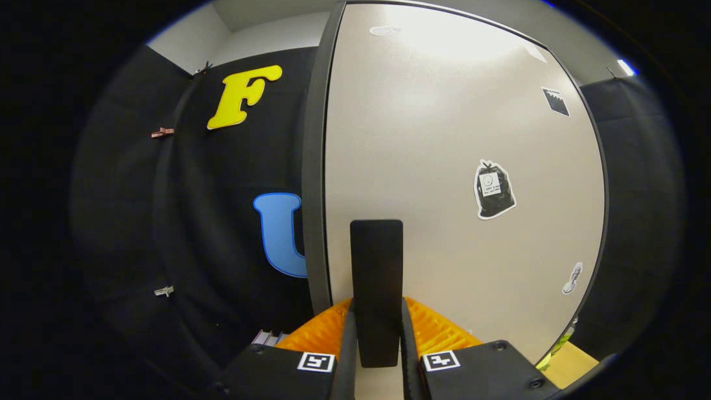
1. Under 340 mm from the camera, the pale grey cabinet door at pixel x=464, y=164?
yes
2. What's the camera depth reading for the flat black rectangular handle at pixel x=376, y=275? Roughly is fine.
111 mm
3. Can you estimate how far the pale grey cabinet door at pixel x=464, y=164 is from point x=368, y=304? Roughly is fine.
129 mm
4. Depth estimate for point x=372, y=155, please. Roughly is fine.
146 mm
